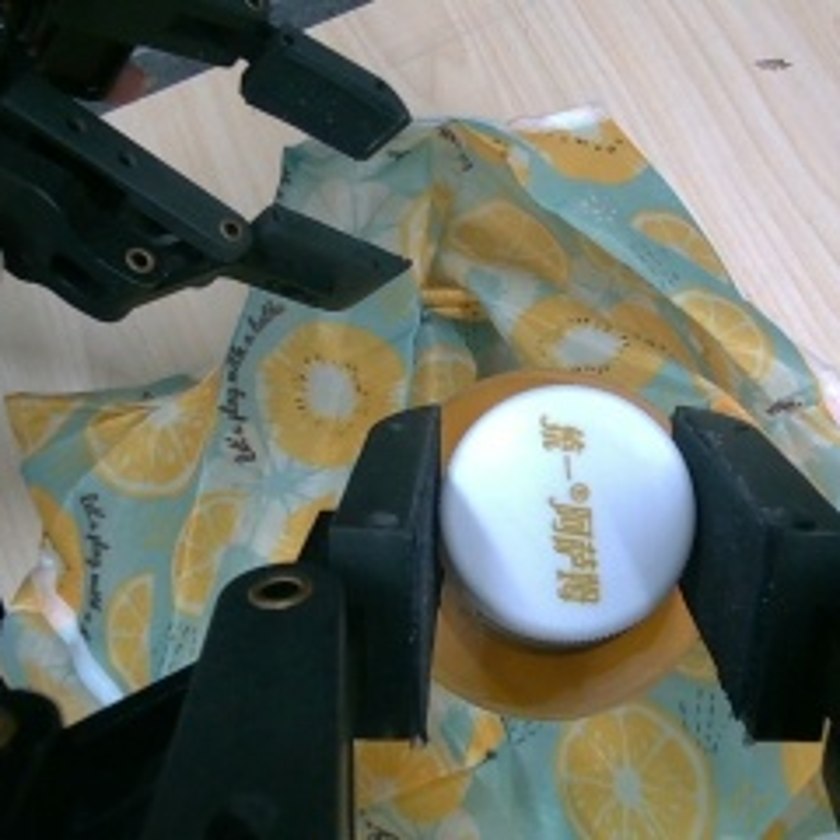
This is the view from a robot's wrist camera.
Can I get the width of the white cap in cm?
3.0

